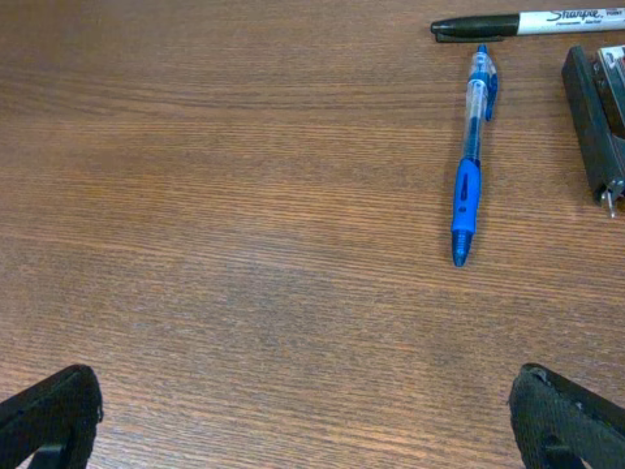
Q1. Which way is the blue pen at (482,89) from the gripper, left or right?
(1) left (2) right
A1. 2

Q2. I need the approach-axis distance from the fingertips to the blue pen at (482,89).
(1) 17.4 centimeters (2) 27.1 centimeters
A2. 1

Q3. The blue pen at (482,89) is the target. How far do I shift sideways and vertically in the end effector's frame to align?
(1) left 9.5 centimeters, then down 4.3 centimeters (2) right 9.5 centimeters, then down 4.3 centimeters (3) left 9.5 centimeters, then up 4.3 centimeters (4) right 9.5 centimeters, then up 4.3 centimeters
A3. 4

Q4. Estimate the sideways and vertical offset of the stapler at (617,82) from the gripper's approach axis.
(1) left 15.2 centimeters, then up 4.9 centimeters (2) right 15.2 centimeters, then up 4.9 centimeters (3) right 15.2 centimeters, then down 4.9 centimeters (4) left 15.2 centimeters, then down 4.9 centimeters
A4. 2

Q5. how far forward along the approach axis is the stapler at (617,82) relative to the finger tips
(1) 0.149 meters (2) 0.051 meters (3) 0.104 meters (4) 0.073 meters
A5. 1

